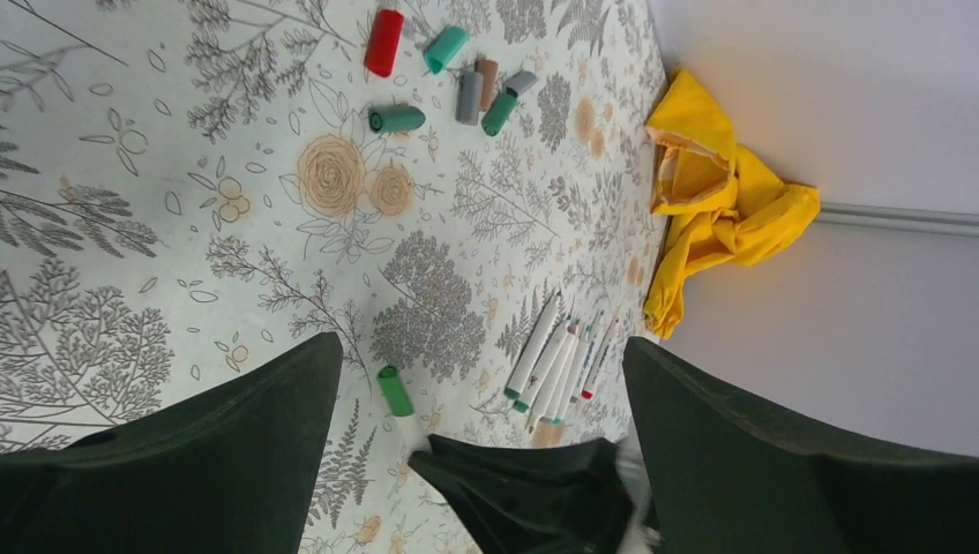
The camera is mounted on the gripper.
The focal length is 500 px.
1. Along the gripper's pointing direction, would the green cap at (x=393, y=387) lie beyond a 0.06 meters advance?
No.
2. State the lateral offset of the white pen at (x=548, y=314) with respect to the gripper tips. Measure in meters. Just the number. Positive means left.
-0.054
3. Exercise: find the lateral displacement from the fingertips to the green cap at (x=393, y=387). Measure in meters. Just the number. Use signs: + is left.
+0.052
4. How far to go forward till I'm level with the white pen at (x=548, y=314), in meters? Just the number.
0.190
